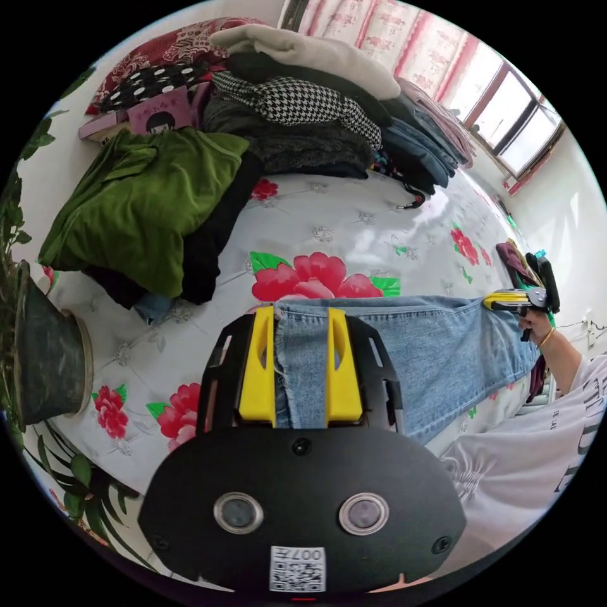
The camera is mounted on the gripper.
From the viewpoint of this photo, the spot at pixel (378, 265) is 28 centimetres away.
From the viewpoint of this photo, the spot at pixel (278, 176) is 32 centimetres away.
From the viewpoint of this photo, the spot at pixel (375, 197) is 36 centimetres away.
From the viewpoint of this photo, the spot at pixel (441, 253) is 35 centimetres away.
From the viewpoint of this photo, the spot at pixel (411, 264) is 31 centimetres away.
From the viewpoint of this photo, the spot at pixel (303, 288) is 24 centimetres away.
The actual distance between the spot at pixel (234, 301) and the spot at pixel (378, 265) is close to 23 centimetres.
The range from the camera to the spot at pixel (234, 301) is 22 centimetres.
